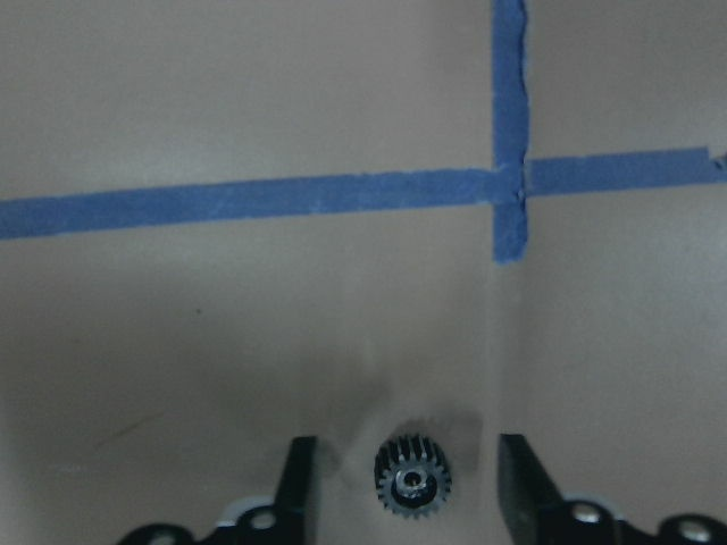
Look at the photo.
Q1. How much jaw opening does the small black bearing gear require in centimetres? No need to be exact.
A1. Close to 2 cm.

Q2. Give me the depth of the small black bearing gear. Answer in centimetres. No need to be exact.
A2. 16 cm or so.

